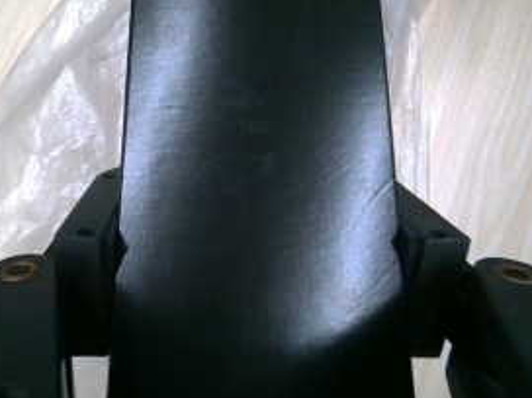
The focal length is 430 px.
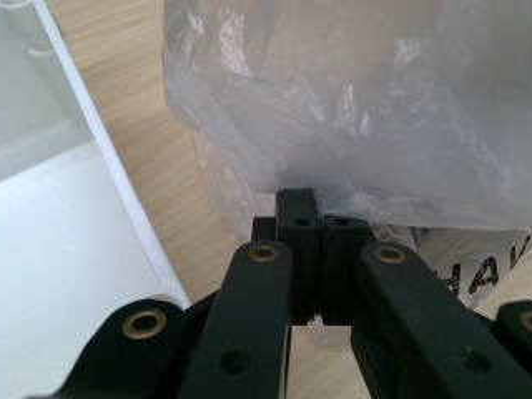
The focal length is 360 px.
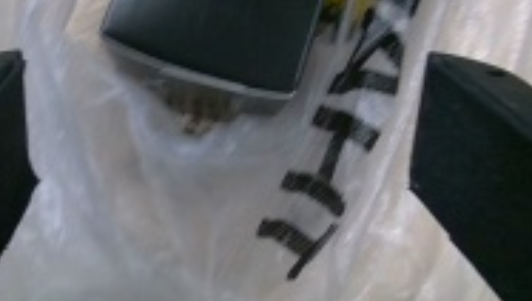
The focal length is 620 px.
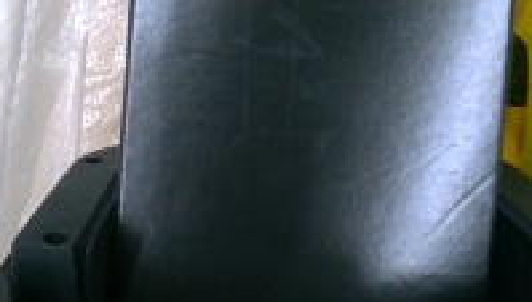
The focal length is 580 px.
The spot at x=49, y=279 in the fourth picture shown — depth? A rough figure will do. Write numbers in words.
three inches

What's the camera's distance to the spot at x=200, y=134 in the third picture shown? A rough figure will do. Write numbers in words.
seven inches

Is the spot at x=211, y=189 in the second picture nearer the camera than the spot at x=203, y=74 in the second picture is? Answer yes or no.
no

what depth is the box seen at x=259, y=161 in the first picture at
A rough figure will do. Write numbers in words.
three inches

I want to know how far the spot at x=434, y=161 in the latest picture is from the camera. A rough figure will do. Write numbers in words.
three inches

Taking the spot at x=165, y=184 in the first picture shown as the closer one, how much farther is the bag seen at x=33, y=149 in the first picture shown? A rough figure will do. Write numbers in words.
four inches

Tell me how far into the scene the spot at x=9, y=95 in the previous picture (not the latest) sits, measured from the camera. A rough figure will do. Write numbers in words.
four inches

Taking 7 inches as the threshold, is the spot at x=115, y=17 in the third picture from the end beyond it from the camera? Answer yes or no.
yes

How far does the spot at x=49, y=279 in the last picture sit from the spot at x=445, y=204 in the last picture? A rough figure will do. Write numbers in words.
two inches

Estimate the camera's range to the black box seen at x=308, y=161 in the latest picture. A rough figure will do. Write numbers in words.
three inches

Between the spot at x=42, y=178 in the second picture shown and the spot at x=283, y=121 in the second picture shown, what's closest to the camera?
the spot at x=283, y=121 in the second picture shown

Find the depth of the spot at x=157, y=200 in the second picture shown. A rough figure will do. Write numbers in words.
eight inches

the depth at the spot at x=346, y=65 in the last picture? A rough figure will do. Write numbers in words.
three inches

